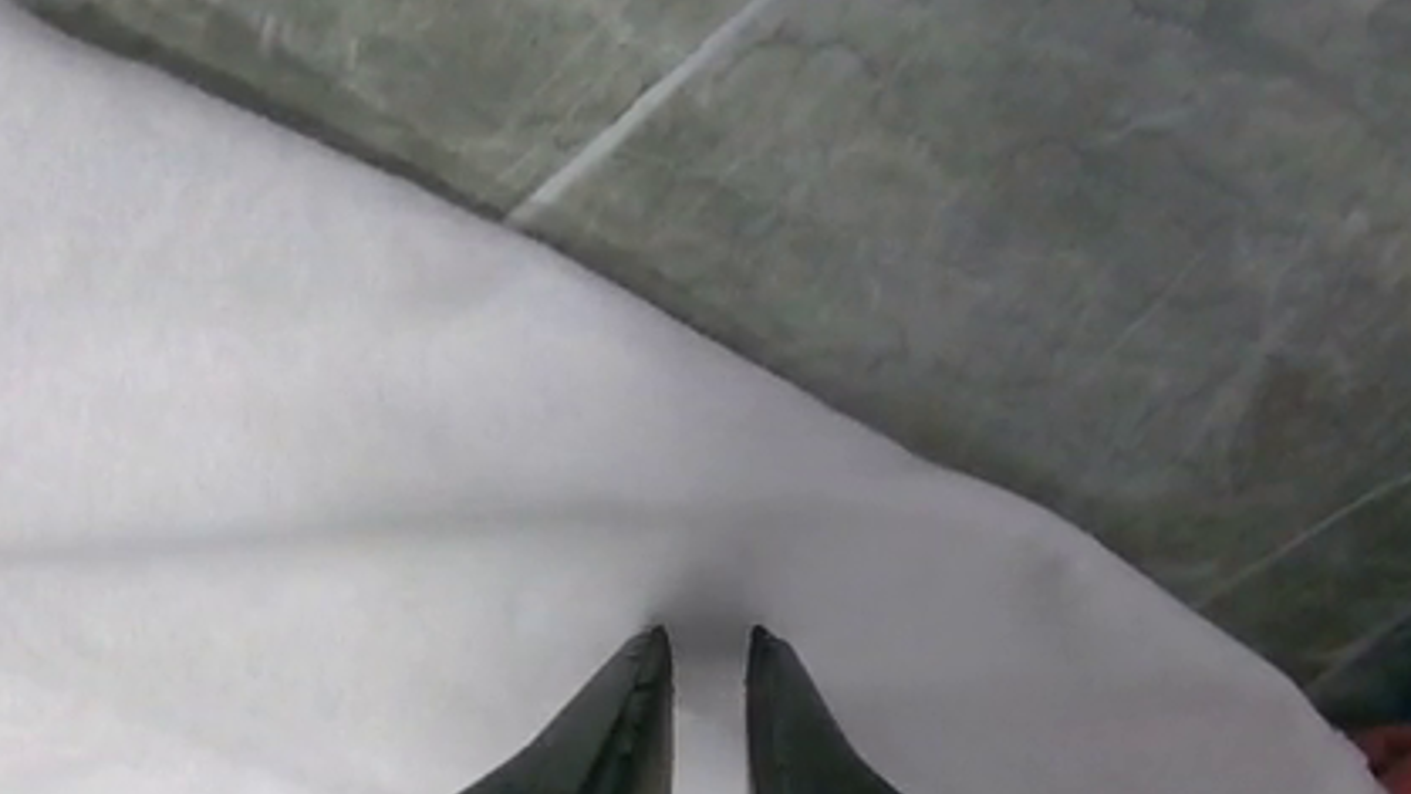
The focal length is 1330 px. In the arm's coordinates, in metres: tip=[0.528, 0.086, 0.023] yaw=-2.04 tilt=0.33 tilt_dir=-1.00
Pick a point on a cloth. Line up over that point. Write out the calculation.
Cloth: pixel (153, 494)
Where the gripper would land: (701, 644)
Error right in the image ≈ -0.051 m
Error up in the image ≈ 0.030 m
Image right, in the arm's axes = (cos(yaw), sin(yaw)) = (cos(-2.04), sin(-2.04)) = (-0.452, -0.892)
Image up, in the arm's axes = (-sin(yaw), cos(yaw)) = (0.892, -0.452)
Move = error right · image right + error up · image up = -0.051 · (-0.452, -0.892) + 0.030 · (0.892, -0.452) = (0.050, 0.032) m
New position = tip + move = (0.528, 0.086) + (0.050, 0.032) = (0.578, 0.118) m
Length of the move = √(0.050² + 0.032²) = 0.059 m
Lined up before the move (within 0.02 m)? 0.059 ≥ 0.02, so no
